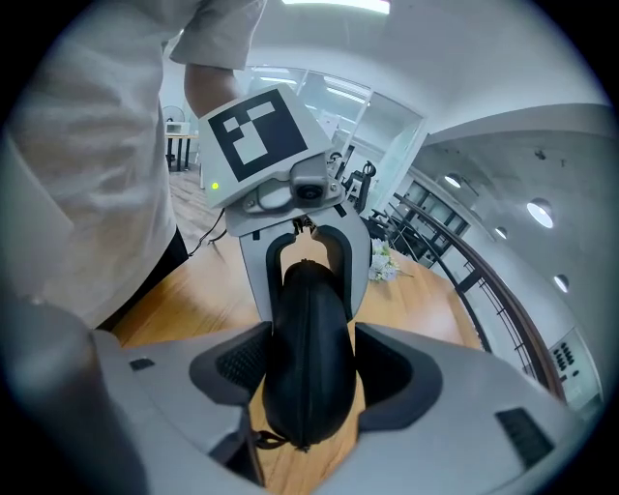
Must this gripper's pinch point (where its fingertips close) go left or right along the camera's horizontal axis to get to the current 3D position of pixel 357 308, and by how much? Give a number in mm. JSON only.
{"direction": "right", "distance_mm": 49}

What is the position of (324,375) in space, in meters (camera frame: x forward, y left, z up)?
(0.071, -0.007, -0.074)

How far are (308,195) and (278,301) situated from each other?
0.09 m

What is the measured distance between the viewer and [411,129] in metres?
1.74

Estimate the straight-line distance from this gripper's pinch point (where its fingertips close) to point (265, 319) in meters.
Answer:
0.04

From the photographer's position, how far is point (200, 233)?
1471 mm

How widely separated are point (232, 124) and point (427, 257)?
228.37 inches

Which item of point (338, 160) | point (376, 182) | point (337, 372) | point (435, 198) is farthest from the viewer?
point (435, 198)

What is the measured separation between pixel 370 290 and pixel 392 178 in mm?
2384

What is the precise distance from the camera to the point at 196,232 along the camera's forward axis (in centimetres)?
145.5

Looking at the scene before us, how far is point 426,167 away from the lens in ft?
10.68

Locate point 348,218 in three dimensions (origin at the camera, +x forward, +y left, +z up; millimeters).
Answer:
(124, -32, 28)

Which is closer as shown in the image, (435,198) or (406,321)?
(406,321)

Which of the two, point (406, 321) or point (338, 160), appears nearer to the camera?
point (406, 321)

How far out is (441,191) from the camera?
3.52 metres

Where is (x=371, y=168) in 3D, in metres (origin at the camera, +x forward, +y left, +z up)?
(1.486, -0.687, 0.943)

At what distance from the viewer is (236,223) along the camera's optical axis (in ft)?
0.38

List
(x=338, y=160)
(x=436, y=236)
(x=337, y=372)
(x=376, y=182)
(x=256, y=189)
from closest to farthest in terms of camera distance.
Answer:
(x=337, y=372) < (x=256, y=189) < (x=338, y=160) < (x=376, y=182) < (x=436, y=236)

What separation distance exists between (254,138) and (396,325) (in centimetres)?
40.5

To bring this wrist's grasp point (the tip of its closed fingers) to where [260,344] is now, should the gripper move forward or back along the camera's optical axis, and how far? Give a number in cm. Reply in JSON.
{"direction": "back", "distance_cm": 2.4}

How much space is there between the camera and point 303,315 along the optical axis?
0.343 feet

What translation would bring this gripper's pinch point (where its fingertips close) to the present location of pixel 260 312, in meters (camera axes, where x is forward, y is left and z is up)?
(0.014, 0.038, -0.002)

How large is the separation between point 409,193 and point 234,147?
558.3cm

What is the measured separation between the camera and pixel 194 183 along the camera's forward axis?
2259 mm

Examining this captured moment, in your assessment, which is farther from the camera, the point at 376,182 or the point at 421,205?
the point at 421,205

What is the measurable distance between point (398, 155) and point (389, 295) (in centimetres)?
273.3

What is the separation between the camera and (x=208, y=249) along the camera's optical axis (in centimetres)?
28.2
